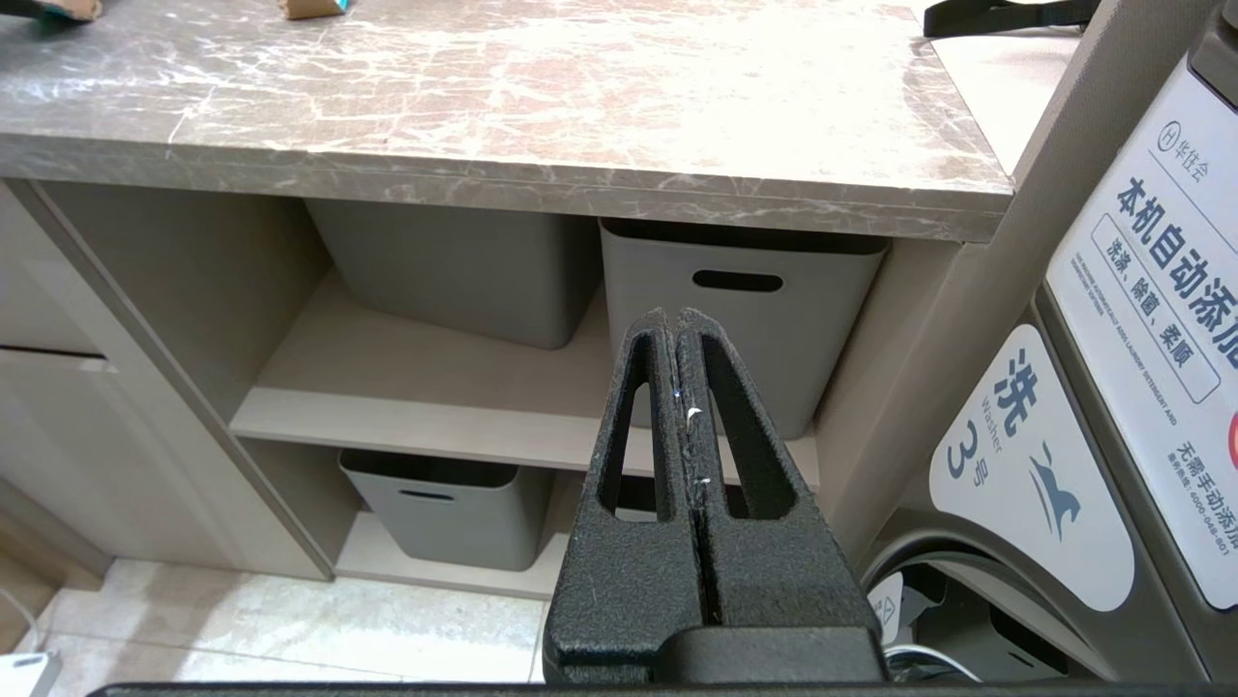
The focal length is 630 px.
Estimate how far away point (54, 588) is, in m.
1.09
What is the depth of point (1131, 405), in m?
0.26
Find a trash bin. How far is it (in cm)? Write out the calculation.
Location: (457, 506)
Edge pixels: (364, 499), (543, 521)
Size in pixels = √((543 − 364)² + (521 − 499)²) = 180 px
True size ≈ 27.3 cm
Distance from the camera = focal length × true size / size in pixels = 630 × 27.3 / 180 = 95.5 cm
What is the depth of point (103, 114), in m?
0.44
